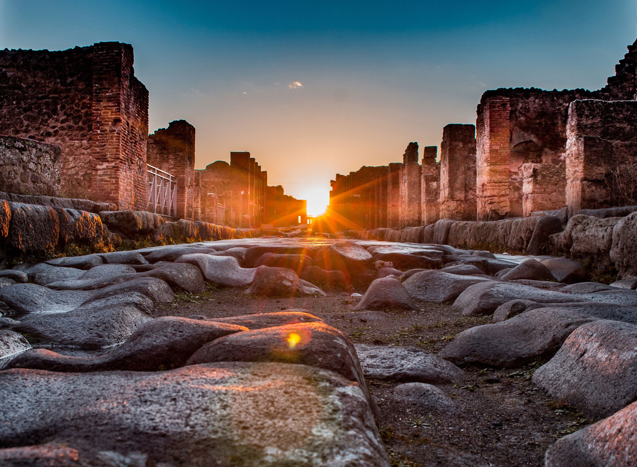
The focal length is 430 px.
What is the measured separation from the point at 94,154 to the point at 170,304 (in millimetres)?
6781

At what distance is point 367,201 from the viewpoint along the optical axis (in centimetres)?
3132

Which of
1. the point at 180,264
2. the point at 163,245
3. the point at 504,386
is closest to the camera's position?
the point at 504,386

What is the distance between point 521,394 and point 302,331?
1.04 meters

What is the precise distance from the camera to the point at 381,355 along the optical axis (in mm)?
2338

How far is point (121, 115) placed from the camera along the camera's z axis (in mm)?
9134

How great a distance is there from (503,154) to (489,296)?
7.59 metres

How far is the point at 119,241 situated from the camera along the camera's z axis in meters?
6.70

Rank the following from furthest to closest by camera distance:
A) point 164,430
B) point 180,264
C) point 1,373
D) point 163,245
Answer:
1. point 163,245
2. point 180,264
3. point 1,373
4. point 164,430

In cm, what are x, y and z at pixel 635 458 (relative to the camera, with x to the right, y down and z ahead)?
(74, 52, 100)

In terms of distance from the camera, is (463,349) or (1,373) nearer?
(1,373)

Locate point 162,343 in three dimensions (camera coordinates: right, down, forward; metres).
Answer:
(-0.59, 0.41, 1.58)

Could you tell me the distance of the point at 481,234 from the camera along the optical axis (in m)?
8.21

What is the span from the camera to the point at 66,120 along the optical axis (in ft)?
30.3

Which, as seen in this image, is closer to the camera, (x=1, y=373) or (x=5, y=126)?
(x=1, y=373)

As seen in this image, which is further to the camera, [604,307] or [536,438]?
[604,307]

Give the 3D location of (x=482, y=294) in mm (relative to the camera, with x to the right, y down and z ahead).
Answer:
(1256, 474, 3319)

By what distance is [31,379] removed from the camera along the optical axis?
4.13 feet

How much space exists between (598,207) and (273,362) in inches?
256

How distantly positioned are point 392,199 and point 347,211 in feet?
38.5

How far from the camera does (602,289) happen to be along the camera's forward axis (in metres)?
3.52

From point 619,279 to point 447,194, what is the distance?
27.4 ft

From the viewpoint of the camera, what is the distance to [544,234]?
5970 mm
